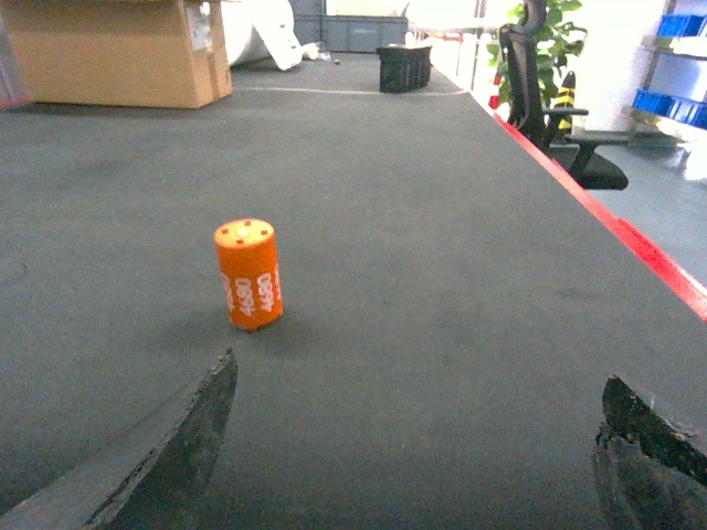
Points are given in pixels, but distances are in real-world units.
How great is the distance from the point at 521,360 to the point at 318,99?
1.140 metres

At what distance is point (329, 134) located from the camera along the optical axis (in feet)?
3.078

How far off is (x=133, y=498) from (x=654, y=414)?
8.9 cm

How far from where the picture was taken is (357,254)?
0.477 meters

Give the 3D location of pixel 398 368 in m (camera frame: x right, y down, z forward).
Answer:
(0.027, 0.069, 0.328)

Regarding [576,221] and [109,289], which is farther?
[576,221]

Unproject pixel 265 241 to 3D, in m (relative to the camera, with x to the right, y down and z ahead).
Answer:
(-0.071, -0.025, 0.329)

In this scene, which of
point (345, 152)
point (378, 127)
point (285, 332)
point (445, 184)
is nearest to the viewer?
point (285, 332)

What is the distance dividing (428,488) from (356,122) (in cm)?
92.8

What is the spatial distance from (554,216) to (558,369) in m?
0.316

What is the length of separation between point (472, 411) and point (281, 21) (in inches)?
78.86

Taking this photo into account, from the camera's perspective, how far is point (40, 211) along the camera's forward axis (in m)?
0.561

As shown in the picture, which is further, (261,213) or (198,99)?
(198,99)

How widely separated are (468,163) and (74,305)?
63.7cm

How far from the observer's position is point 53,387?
30.7cm

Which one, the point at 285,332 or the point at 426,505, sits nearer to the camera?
the point at 426,505

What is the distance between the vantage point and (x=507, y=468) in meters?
0.266

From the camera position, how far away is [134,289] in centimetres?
40.8

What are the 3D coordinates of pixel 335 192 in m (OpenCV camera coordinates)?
(-0.038, -0.120, 0.646)

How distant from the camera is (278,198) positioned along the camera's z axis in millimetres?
622

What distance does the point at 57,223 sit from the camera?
532 mm

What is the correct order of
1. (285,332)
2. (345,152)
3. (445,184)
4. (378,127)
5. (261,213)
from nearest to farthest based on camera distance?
(285,332) < (261,213) < (445,184) < (345,152) < (378,127)

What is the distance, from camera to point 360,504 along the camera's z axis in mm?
250
